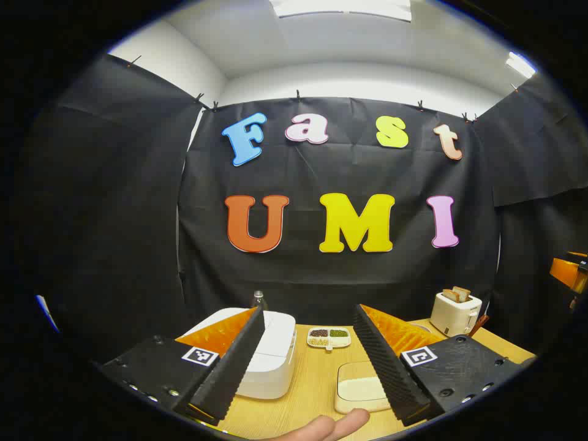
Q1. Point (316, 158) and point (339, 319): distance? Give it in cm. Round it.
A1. 87 cm

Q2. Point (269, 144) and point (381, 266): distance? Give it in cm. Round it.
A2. 85 cm

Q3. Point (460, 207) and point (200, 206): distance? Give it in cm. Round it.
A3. 130 cm

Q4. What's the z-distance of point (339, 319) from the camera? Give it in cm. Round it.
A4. 80 cm

